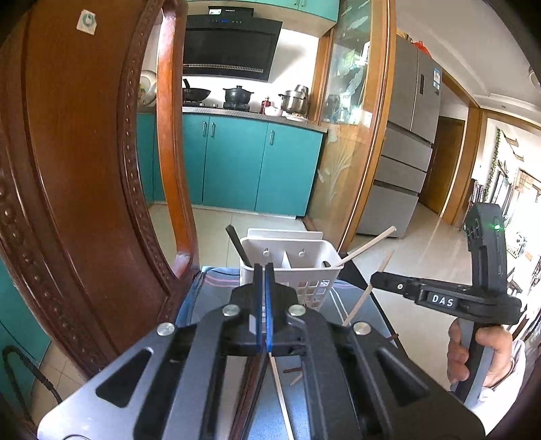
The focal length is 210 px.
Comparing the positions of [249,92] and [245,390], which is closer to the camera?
[245,390]

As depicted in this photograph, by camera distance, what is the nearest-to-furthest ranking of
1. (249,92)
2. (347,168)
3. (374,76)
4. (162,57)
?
1. (162,57)
2. (374,76)
3. (347,168)
4. (249,92)

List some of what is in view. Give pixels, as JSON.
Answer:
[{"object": "black chopstick", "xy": [238, 245]}, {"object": "pale chopstick", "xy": [369, 245]}, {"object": "white slotted utensil basket", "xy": [291, 267]}]

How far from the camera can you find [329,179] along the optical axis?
1320 millimetres

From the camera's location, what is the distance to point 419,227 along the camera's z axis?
83.81 inches

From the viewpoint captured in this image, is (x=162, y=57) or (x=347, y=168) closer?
(x=162, y=57)

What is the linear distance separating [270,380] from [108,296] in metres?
0.25

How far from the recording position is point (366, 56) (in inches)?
32.37

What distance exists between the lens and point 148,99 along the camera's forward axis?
1.17 metres

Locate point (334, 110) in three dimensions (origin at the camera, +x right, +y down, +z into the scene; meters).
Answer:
(0.523, -0.774, 1.297)

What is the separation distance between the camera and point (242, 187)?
1.55 metres

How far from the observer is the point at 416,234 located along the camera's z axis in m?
1.91

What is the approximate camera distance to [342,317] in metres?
0.35

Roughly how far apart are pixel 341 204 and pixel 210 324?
117.0 cm

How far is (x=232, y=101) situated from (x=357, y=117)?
37.93 inches

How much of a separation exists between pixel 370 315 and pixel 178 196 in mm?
427

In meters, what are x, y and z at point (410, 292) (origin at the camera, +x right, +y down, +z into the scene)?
(0.132, 0.066, 0.141)

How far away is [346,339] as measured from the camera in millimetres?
66
